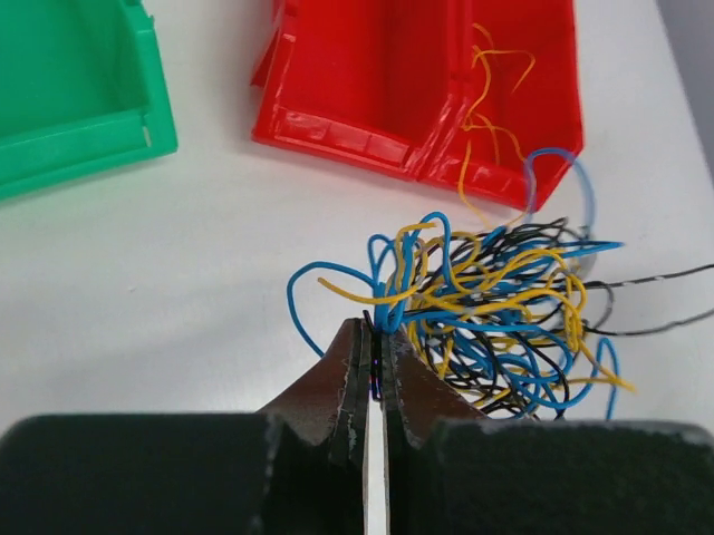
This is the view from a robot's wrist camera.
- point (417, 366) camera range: 4.0 in
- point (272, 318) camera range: 12.3 in
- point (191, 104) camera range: 12.4 in
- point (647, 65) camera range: 21.1 in
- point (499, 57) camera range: 16.8 in
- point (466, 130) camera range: 15.4 in
